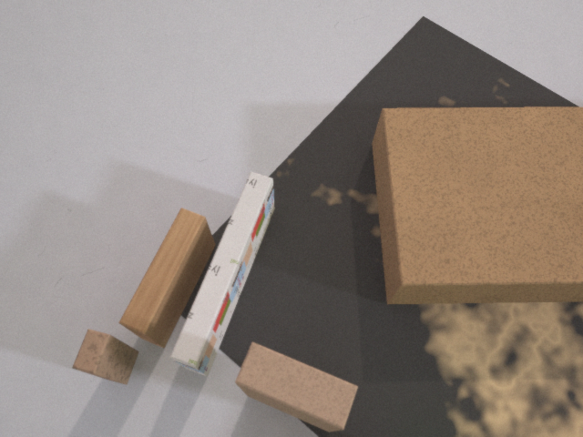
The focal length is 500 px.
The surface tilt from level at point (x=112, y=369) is 90 deg.
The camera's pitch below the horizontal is 66 deg.
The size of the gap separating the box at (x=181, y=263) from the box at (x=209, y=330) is 1.3 cm.
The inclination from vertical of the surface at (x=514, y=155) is 90 deg.
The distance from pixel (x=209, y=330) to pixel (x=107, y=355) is 4.9 cm.
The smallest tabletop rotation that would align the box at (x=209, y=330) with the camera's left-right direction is 71 deg.
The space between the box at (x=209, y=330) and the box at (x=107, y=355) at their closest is 2.9 cm.
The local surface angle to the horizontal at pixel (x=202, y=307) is 0 deg.
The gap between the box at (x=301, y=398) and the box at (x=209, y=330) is 2.5 cm.
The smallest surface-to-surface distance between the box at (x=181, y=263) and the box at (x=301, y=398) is 5.4 cm.
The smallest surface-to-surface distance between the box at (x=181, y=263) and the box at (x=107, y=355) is 0.7 cm.
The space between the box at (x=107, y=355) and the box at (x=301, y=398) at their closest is 6.6 cm.
